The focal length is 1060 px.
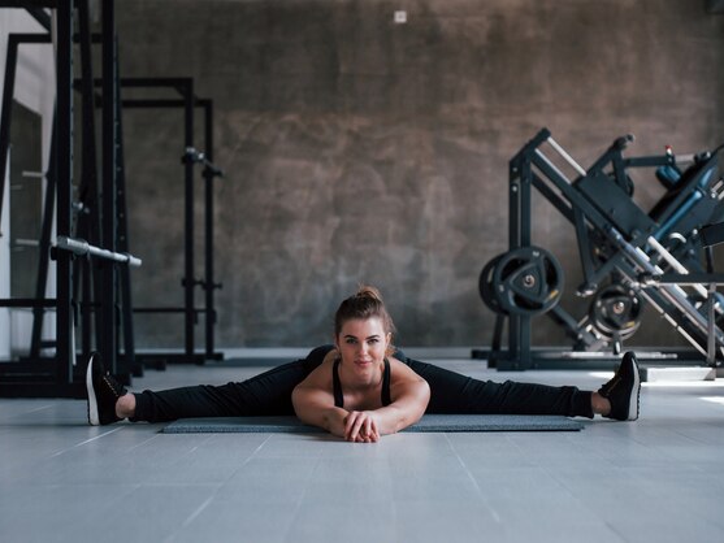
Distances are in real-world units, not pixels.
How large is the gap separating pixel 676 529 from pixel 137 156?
31.3ft

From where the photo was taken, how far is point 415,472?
258 centimetres

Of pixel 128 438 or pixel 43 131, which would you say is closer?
pixel 128 438

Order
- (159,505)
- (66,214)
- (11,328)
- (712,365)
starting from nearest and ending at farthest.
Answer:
(159,505) < (66,214) < (712,365) < (11,328)

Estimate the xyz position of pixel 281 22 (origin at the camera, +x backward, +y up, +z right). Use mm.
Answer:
(-10924, 2568, -832)

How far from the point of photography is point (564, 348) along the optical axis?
33.8ft

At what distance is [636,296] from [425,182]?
10.8 feet

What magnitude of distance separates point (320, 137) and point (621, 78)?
3.15 m

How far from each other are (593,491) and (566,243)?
865 centimetres

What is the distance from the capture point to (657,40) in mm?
10927

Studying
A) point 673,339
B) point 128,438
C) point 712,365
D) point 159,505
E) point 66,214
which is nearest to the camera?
point 159,505

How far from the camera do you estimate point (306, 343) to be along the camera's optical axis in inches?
426

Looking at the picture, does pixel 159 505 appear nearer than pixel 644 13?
Yes

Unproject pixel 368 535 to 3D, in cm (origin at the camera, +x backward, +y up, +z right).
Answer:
(-184, -46, 1)

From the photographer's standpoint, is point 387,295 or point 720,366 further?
point 387,295

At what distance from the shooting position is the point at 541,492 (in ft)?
7.51

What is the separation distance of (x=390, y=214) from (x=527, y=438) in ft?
25.0

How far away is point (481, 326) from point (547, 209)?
4.52 feet

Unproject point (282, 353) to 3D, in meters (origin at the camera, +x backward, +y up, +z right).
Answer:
(-10.36, -0.81, -0.78)

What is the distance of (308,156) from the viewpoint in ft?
35.6

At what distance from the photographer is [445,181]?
10.8 metres

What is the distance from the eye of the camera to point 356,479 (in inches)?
96.3

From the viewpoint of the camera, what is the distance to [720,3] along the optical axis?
10626 mm
